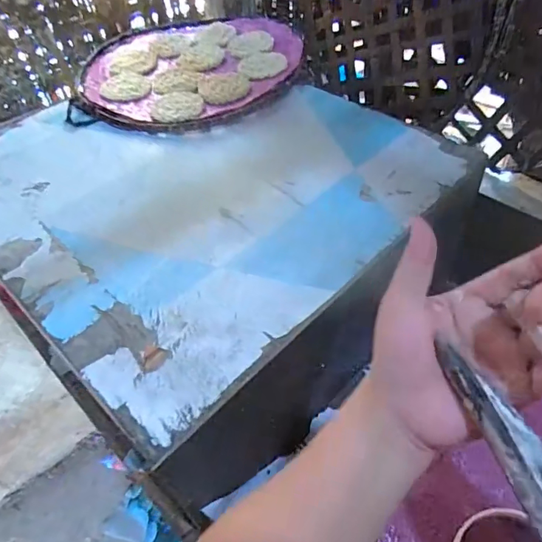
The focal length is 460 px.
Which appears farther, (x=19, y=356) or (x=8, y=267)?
(x=19, y=356)

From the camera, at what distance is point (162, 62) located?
0.79 m

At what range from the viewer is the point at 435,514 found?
34.6 cm

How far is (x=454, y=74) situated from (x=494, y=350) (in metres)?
0.60

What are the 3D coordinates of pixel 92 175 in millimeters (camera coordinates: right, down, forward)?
(-236, -127, 606)

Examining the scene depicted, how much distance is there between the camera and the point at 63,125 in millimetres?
687

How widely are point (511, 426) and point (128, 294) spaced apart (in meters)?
0.36

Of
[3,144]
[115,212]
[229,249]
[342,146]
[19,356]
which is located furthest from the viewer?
[19,356]

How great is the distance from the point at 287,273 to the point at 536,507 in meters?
0.30

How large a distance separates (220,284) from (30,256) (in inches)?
8.77

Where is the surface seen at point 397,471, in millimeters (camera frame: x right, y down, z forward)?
(73, 116, 267)

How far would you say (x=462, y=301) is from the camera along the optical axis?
270 mm

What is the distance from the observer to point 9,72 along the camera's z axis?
85.7 cm

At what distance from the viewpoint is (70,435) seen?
1308 millimetres

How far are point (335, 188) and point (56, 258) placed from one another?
1.082 ft

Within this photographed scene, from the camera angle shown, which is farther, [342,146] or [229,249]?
[342,146]

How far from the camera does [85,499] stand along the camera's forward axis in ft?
4.14

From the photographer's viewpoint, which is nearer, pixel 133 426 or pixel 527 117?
pixel 133 426

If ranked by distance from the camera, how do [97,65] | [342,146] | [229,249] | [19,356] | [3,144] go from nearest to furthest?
[229,249], [342,146], [3,144], [97,65], [19,356]

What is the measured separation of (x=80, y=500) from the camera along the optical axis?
126.3 cm

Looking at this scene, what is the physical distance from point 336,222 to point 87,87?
500mm

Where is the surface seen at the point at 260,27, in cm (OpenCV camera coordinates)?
(-1.8, -44.7, 83.9)

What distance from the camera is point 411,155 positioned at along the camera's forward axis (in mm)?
586
